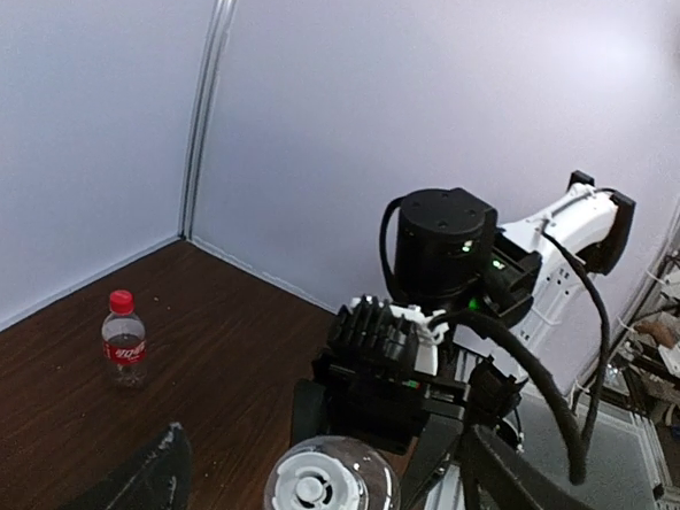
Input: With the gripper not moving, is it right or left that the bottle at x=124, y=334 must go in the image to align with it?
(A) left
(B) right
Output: B
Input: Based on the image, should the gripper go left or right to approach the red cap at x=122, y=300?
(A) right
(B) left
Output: B
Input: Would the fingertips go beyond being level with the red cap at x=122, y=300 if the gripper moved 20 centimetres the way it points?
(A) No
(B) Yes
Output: A
